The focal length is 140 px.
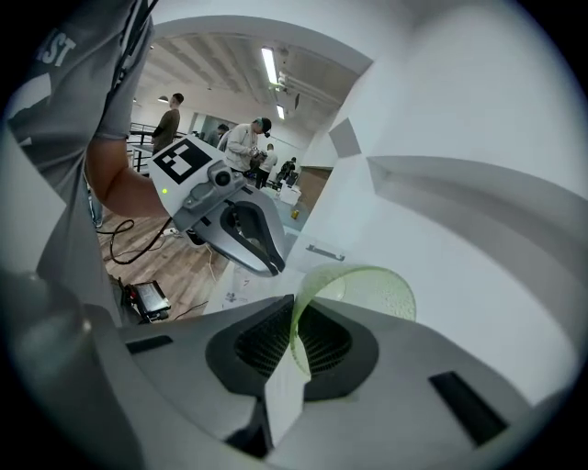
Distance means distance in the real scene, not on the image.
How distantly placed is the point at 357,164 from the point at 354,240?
0.427 metres

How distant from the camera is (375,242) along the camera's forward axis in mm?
606

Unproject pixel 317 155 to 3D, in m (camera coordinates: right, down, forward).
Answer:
(0.416, -1.370, 2.323)

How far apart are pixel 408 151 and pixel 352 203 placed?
15.72 inches

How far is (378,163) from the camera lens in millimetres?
629

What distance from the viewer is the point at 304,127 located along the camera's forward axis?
4.684 meters

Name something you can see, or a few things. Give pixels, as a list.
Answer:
- pale green translucent plastic cup [365,290]

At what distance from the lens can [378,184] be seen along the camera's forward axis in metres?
0.689

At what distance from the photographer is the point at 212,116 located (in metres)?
4.226

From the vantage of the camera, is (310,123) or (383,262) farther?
(310,123)

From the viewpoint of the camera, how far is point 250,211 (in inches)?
6.46

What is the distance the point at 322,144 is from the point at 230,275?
2570mm

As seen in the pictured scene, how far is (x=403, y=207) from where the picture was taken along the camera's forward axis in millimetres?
504

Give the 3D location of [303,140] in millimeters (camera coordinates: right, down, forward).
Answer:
(362, -3584, 4947)

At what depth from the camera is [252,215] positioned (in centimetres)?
16.7

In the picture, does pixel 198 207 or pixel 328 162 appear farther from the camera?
pixel 328 162

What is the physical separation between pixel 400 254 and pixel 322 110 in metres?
4.366

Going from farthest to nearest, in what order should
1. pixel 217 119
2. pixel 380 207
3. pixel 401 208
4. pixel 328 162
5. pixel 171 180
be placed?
1. pixel 217 119
2. pixel 328 162
3. pixel 380 207
4. pixel 401 208
5. pixel 171 180
